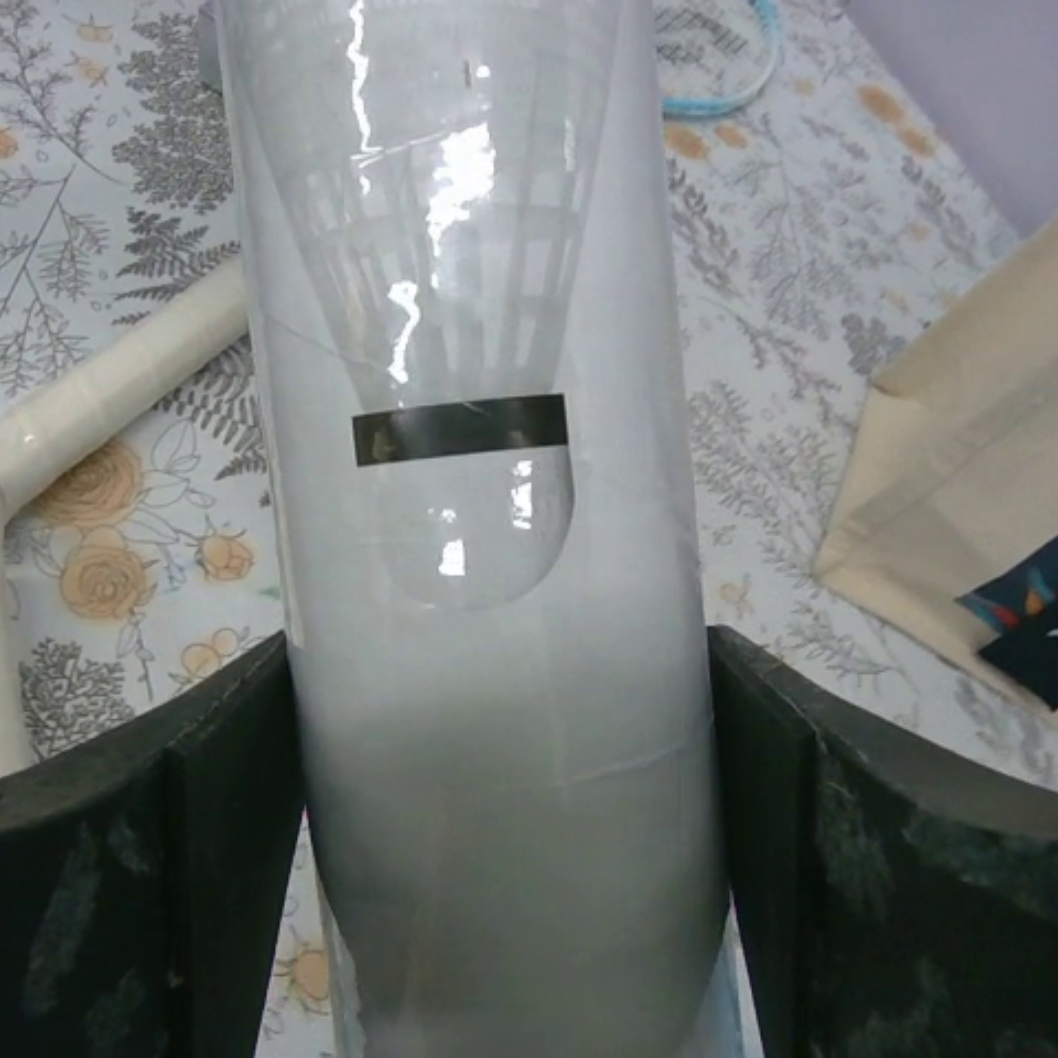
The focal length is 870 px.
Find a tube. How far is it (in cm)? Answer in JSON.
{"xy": [461, 838], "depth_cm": 10.4}
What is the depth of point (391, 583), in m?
0.103
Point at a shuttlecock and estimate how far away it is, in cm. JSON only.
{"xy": [461, 419], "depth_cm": 10.2}
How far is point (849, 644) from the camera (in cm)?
36.5
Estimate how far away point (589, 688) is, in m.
0.104
